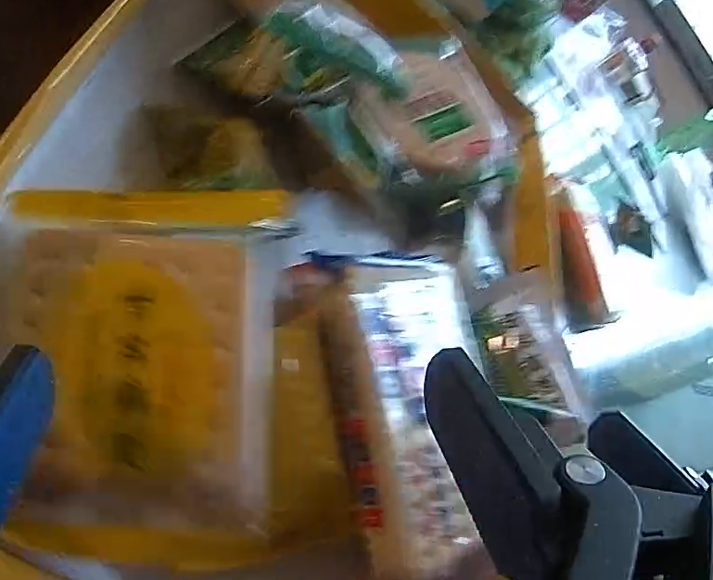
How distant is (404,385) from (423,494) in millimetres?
34

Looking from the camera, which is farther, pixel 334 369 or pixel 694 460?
pixel 694 460

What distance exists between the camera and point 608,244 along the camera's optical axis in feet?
1.392

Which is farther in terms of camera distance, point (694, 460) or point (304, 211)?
point (694, 460)

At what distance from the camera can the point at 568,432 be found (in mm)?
226

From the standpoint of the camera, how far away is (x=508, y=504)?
85 mm

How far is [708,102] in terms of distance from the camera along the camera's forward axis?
4.882ft

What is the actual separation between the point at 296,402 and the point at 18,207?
0.093 m

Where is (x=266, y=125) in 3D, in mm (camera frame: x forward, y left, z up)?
(210, 34, 62)

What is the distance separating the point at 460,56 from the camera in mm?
285

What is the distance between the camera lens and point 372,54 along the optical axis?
233mm

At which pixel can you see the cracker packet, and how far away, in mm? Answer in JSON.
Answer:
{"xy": [386, 408], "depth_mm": 167}

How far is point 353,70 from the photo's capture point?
228 mm

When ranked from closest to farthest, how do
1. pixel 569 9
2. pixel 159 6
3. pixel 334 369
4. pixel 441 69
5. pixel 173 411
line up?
1. pixel 173 411
2. pixel 334 369
3. pixel 159 6
4. pixel 441 69
5. pixel 569 9

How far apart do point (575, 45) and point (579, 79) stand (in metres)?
0.125

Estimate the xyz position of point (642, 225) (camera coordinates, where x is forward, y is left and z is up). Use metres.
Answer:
(0.493, -0.275, 0.049)

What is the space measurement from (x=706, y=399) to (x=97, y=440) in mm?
764

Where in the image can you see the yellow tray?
[24,148]

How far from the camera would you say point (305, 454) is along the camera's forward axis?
0.516ft

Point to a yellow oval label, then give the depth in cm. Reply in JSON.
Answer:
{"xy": [145, 353], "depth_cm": 12.3}
